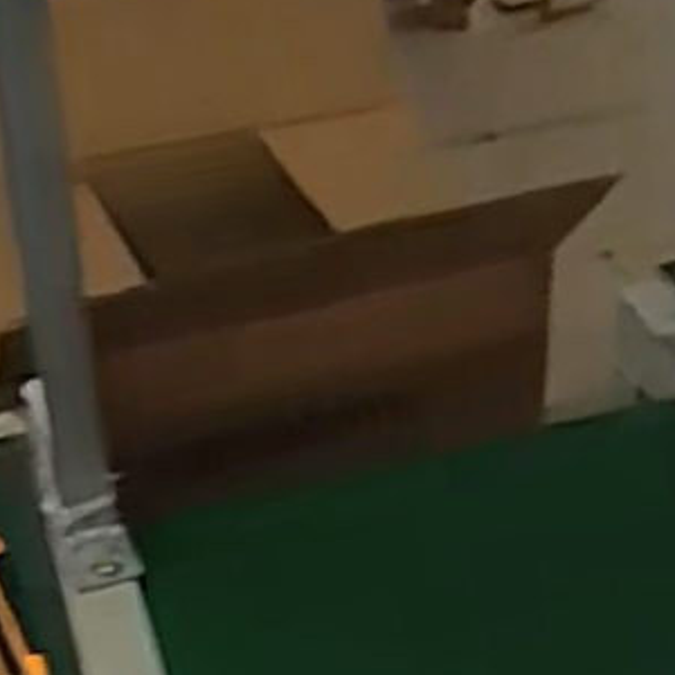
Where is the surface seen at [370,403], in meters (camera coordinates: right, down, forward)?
(0.031, 0.062, 1.399)

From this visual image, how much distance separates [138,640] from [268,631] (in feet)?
0.448

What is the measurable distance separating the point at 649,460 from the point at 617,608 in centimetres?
10.3

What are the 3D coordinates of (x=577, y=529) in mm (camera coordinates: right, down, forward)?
(157, 126, 971)

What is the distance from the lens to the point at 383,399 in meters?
1.390

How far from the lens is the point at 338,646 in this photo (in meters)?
0.980

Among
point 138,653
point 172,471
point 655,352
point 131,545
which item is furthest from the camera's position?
point 172,471

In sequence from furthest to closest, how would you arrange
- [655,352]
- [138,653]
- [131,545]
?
[655,352], [131,545], [138,653]

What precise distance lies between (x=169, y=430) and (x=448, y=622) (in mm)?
457

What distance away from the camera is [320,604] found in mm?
971

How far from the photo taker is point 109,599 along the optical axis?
0.877 m

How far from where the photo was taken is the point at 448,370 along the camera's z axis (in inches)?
54.45

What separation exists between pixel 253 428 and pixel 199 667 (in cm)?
39.7

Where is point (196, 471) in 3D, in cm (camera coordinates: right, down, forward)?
(-12.4, 11.8, 132.5)

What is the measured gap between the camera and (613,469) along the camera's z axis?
961 mm

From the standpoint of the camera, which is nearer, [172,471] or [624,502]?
[624,502]

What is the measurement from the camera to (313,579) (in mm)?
966

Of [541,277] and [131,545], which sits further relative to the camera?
[541,277]

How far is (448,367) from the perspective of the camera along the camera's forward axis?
138.0cm

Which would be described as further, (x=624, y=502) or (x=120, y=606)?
(x=624, y=502)

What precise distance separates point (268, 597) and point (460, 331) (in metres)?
0.446

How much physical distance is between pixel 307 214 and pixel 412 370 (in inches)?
7.22

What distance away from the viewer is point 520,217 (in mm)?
1259
